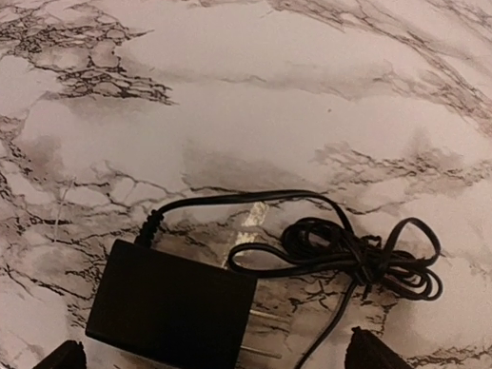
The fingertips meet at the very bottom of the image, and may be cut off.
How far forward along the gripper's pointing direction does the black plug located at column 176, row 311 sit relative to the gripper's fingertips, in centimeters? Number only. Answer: 1.0
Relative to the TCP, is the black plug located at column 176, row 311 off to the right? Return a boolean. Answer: false
